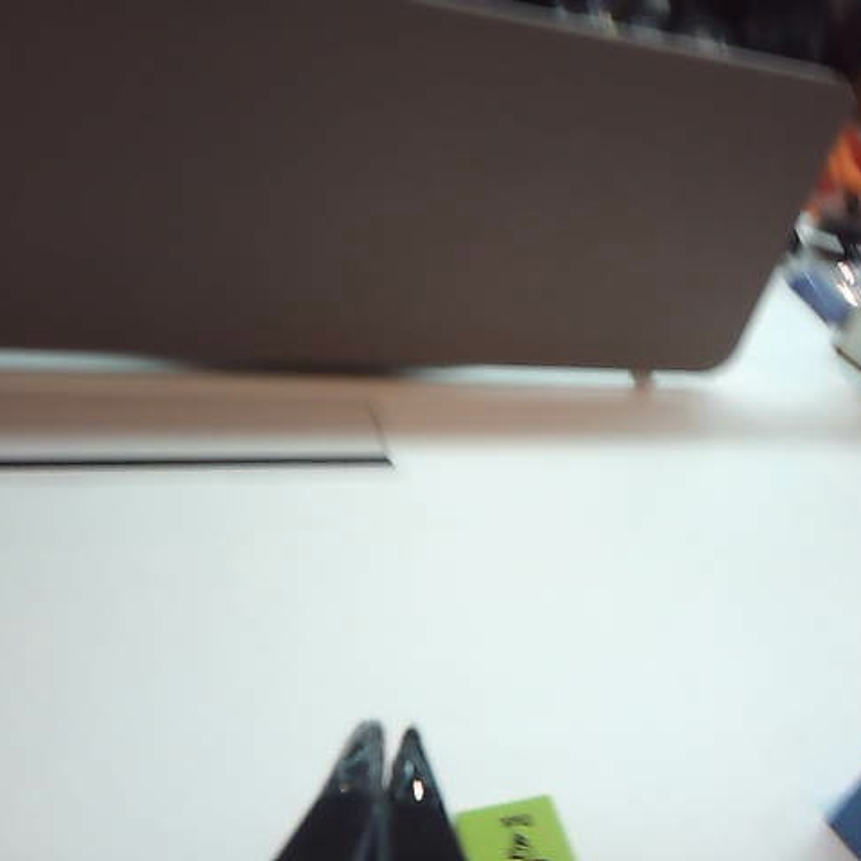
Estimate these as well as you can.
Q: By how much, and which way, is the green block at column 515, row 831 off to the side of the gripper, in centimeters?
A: 2.8 cm right
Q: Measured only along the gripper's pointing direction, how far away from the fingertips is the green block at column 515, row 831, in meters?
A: around 0.180 m
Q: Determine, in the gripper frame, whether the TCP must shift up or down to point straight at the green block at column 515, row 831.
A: down
